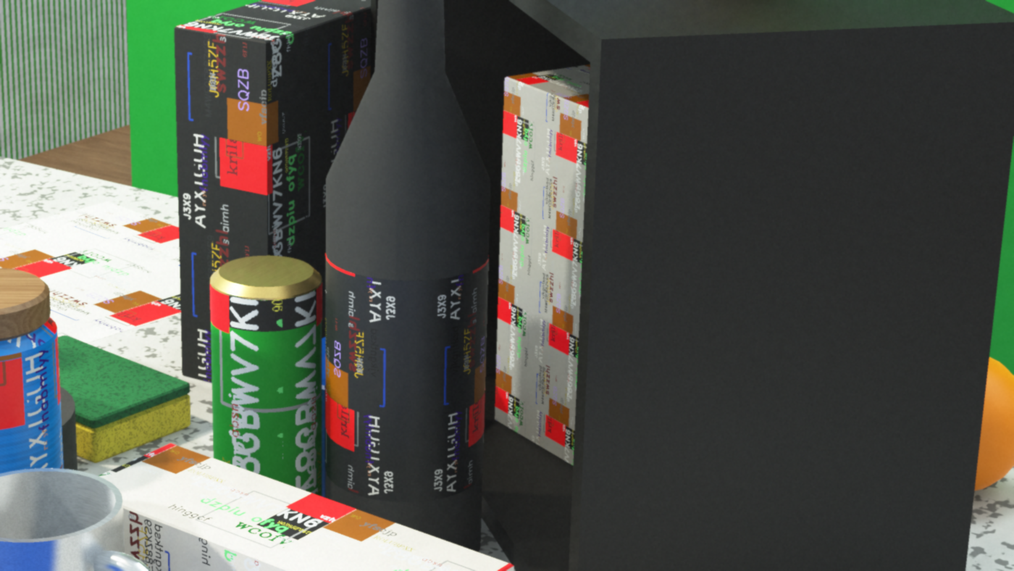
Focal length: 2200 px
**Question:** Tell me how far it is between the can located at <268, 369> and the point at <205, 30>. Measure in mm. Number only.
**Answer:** 245

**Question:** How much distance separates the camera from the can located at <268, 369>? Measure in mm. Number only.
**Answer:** 1037

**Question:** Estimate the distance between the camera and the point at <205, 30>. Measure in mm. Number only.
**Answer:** 1198

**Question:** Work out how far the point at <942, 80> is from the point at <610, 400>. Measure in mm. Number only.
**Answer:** 194

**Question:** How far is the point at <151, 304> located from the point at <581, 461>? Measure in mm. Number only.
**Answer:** 512

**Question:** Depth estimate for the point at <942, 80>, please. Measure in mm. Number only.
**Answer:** 928

